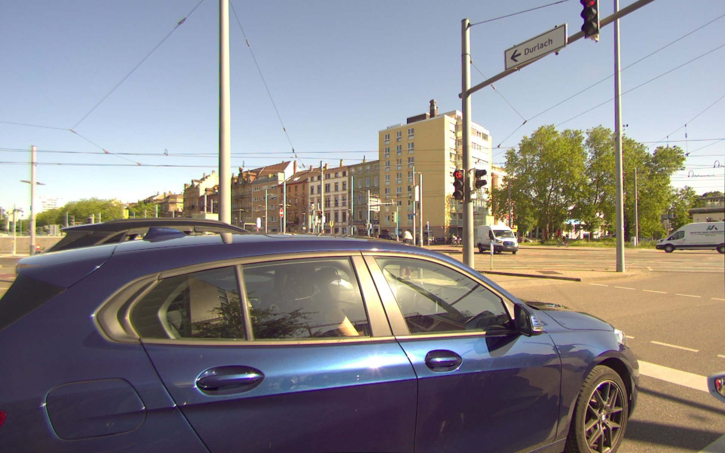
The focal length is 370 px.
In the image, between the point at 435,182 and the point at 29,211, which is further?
the point at 435,182

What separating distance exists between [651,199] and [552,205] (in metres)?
16.0

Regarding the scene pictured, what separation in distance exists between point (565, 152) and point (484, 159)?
800 inches

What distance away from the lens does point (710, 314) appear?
6.94m

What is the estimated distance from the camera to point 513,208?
6381cm

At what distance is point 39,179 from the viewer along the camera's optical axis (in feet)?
83.4

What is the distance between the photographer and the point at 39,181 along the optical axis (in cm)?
2574

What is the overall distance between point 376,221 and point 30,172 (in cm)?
5902

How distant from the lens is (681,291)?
9616 millimetres

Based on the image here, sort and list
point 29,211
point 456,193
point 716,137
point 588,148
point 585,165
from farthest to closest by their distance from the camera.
point 588,148 > point 585,165 > point 29,211 > point 716,137 > point 456,193

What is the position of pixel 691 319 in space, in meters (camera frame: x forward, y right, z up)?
(6.57, 5.76, -1.53)

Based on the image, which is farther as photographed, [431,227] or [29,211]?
[431,227]

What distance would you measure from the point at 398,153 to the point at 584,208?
34.3m

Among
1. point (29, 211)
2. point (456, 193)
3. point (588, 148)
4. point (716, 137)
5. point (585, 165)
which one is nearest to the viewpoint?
point (456, 193)

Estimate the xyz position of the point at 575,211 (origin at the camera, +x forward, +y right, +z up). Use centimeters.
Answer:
(6343, 3584, 293)

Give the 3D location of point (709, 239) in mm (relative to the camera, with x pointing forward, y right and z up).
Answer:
(33436, 30946, -861)

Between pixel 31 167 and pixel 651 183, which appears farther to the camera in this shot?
pixel 651 183

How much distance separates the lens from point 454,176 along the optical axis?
1031 cm

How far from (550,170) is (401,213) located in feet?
89.9

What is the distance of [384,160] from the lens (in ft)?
252

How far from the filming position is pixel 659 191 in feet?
204

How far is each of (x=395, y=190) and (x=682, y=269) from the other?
2426 inches

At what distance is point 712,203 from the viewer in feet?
255
